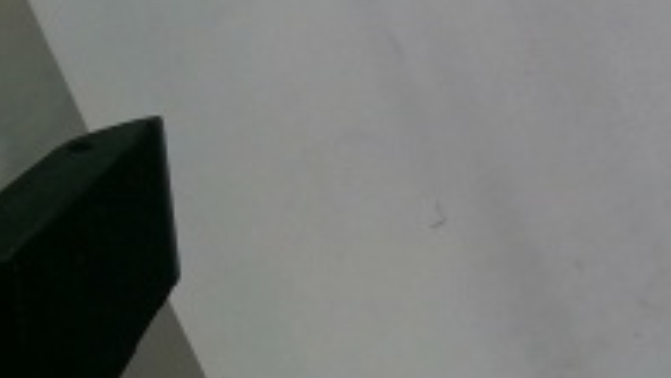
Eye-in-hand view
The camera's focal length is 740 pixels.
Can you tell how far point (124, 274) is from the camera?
approximately 9.0 centimeters
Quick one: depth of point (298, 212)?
approximately 27.0 centimeters
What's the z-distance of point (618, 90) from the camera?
approximately 25.4 centimeters
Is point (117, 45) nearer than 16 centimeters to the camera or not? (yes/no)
no
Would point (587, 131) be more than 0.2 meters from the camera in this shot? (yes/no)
yes
